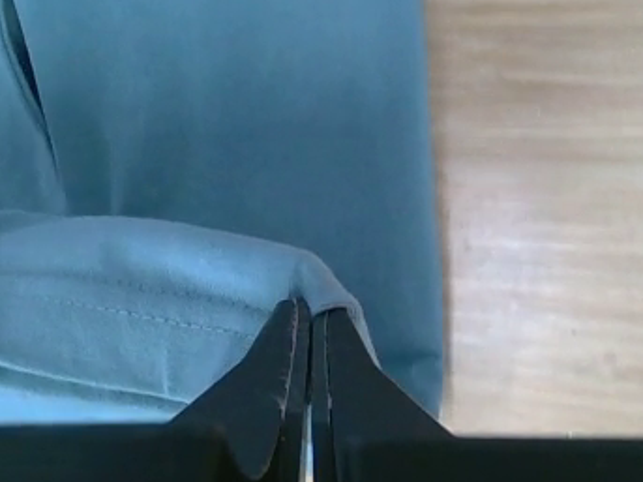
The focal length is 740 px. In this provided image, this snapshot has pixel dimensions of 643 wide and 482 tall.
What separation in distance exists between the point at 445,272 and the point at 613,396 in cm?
7.1

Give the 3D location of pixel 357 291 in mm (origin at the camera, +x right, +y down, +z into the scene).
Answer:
(12, 17, 254)

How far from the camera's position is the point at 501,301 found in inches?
9.81

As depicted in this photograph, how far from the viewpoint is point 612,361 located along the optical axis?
0.805 ft

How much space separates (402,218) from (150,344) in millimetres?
97

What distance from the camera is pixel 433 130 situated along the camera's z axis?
9.27 inches

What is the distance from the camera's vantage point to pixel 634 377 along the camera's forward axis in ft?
0.81

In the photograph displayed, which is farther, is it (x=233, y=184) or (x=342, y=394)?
(x=233, y=184)

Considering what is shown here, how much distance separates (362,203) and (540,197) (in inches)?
2.25

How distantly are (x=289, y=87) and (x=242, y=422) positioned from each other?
0.17m

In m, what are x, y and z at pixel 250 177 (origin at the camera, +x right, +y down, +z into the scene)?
(-0.024, -0.022, 0.250)

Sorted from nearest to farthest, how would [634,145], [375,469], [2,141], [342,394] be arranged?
[375,469] < [342,394] < [634,145] < [2,141]

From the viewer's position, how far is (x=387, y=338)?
0.26 meters

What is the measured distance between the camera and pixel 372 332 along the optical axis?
0.846 feet

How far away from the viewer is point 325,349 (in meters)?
0.11

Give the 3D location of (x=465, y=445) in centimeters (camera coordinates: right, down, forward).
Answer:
(0.7, 0.9, 3.4)

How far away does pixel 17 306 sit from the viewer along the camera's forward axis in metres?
0.19

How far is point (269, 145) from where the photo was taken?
0.24m

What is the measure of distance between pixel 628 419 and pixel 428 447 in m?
0.24

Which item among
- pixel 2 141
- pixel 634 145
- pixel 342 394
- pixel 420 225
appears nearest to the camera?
pixel 342 394

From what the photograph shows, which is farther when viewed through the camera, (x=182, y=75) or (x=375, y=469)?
(x=182, y=75)

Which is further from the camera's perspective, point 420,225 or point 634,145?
point 420,225

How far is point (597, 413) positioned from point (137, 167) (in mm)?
182
